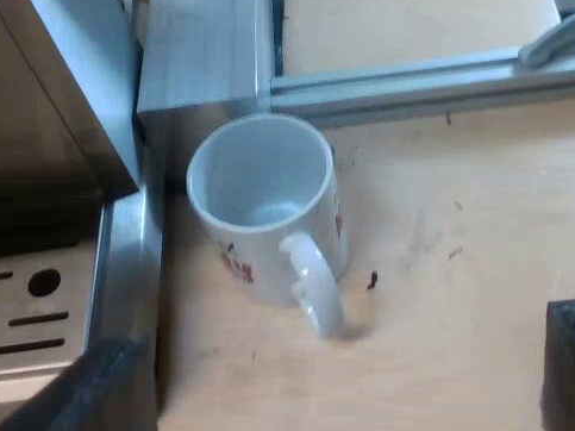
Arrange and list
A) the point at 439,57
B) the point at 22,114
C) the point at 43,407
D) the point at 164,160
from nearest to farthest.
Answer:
the point at 43,407 < the point at 22,114 < the point at 164,160 < the point at 439,57

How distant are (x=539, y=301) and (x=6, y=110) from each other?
12.48 inches

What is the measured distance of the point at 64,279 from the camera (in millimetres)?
422

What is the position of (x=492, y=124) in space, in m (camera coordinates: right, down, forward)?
(0.144, -0.064, 0.505)

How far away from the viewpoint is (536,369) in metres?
0.402

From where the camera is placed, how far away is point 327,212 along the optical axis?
0.396 meters

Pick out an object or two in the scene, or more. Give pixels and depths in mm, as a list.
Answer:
- white mug (264, 206): 461 mm

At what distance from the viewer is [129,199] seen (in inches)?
17.78

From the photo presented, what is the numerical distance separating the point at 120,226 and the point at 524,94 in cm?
28.7

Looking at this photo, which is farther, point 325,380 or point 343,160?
point 343,160

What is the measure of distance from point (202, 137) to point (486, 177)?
0.622 ft

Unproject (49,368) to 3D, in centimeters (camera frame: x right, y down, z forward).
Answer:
(-12.4, 8.0, 39.2)

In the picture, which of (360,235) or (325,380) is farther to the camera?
(360,235)

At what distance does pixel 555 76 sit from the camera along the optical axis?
0.483m

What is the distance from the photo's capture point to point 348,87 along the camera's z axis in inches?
19.97

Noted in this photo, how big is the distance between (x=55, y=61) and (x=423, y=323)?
0.249 m

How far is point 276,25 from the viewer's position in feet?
1.947

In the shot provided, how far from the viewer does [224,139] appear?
16.49 inches
